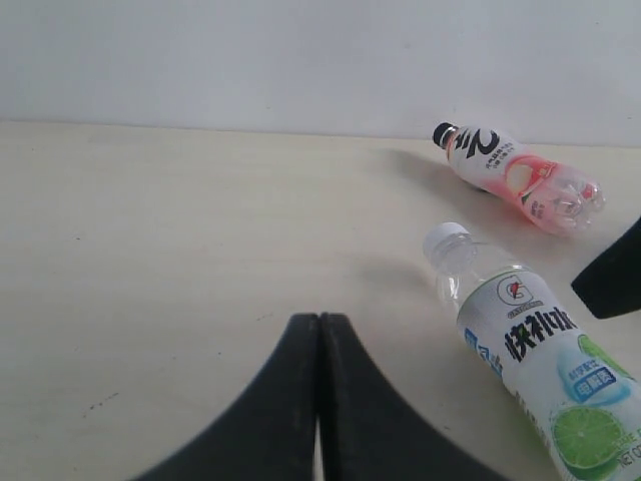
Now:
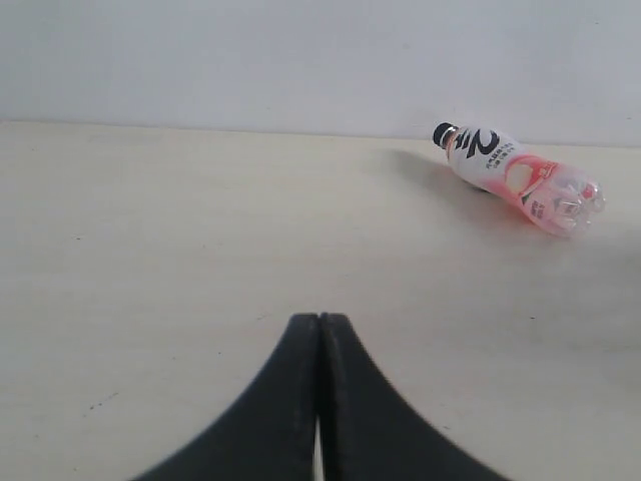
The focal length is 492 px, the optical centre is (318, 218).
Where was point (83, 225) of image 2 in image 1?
[83, 226]
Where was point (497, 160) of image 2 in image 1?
[497, 160]
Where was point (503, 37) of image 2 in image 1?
[503, 37]
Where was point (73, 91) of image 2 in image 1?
[73, 92]
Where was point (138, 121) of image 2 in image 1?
[138, 122]
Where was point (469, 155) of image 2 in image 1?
[469, 155]
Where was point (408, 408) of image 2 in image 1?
on the gripper
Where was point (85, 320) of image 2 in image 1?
[85, 320]
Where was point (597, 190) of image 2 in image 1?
[597, 190]
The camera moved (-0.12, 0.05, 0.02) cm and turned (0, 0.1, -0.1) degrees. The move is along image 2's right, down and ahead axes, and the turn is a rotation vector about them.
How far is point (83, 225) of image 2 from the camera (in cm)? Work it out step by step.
Same point in image 1: (83, 226)
Lens distortion: small
Without the rotation = (83, 226) rotated by (0, -0.1, 0.1) degrees = (82, 226)
Disparity in x = 82 - 83 = -1 px, too small to triangulate
Depth by eye ≈ 45.8 cm
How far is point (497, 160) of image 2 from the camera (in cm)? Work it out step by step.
Same point in image 1: (497, 160)
Lens distortion: small
Without the rotation = (497, 160) rotated by (0, -0.1, 0.1) degrees = (496, 160)
Disparity in x = 496 - 497 = -1 px, too small to triangulate
Depth by eye ≈ 52.7 cm
